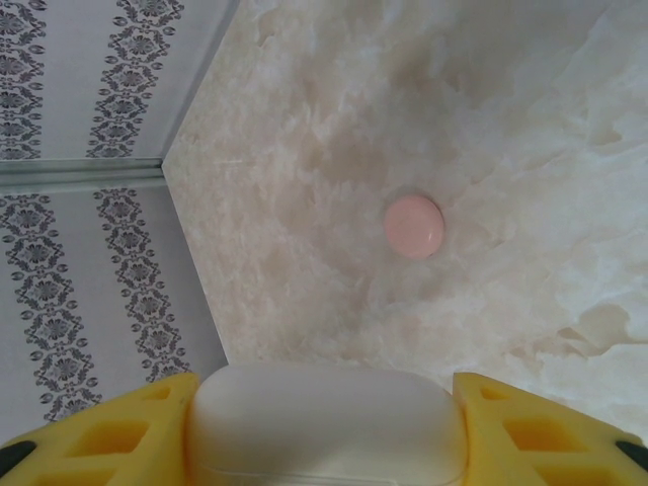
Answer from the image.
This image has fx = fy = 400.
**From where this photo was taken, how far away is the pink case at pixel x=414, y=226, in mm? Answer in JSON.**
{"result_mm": 293}

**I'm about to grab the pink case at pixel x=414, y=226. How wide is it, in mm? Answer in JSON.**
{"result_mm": 47}

